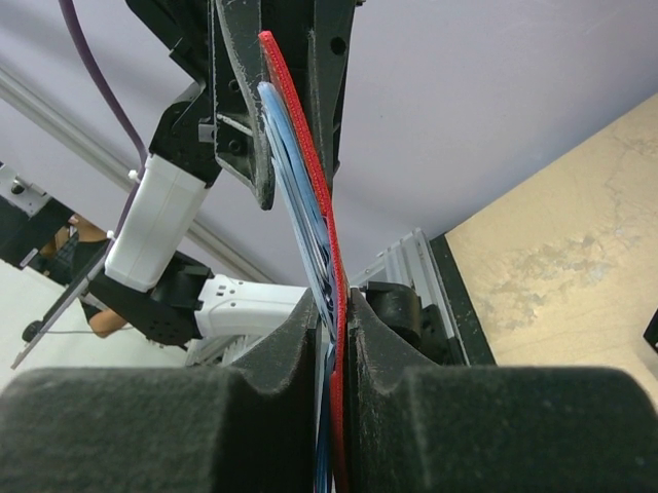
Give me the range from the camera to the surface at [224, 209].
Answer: 0.73 m.
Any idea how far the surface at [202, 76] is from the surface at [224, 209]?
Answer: 0.46 m.
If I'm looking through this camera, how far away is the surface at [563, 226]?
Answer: 0.54 m.
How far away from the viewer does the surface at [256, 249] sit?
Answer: 0.79 m.
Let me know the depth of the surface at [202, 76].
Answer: 0.29 m.
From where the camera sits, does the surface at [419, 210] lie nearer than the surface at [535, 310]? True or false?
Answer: False.
